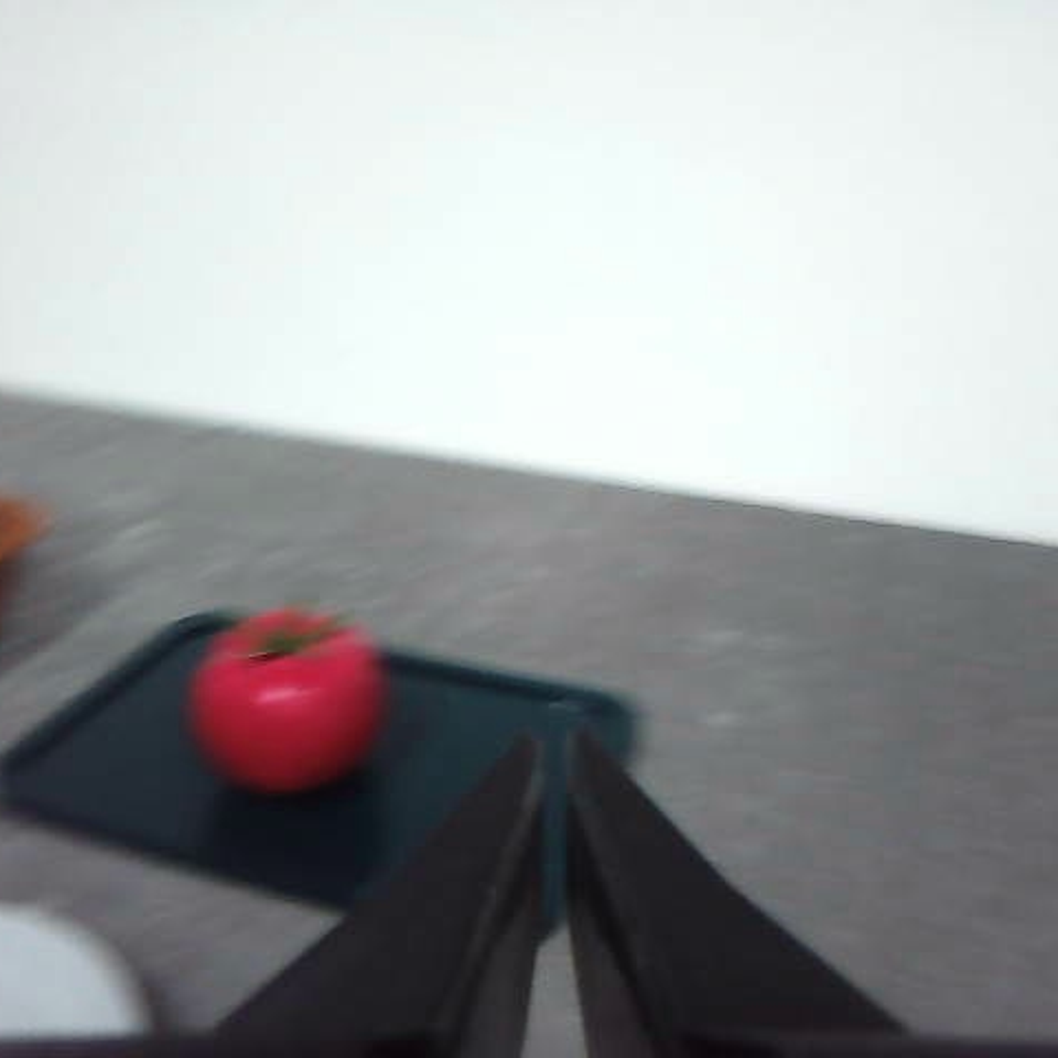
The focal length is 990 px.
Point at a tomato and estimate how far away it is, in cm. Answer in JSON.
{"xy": [285, 697], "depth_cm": 40.8}
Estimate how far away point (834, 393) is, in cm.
69.5
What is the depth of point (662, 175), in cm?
66.7
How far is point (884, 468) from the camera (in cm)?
70.6
